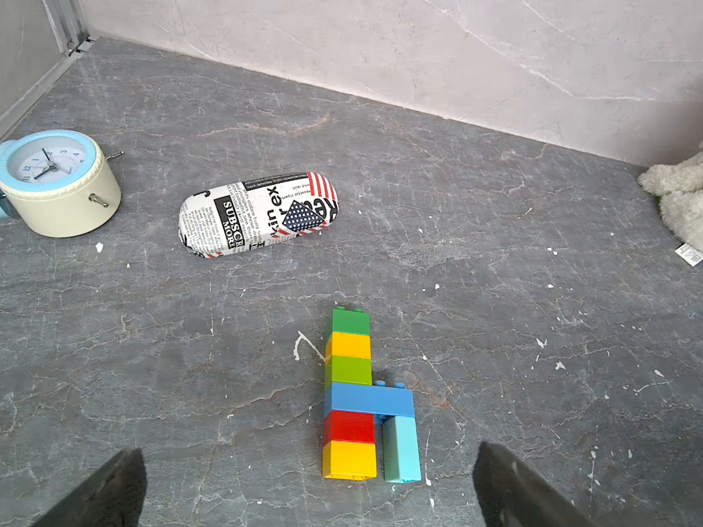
Should I tell a person facing the camera to turn to their left from the alarm clock to find the green brick at (347, 370)?
A) yes
B) no
A
If this shot were printed on clear film and looked at from the back, would the green brick at (347, 370) appear on the right or left of the alarm clock?
A) right
B) left
B
Suppose the alarm clock and the yellow brick at (347, 458) traded containers that were each made to measure. Which would end up not fitting, the alarm clock or the yellow brick at (347, 458)?
A) the alarm clock
B) the yellow brick
A
Held at the same distance in front of a wrist camera, which would block more of the view, the alarm clock or the yellow brick at (347, 458)?
A) the alarm clock
B) the yellow brick
A
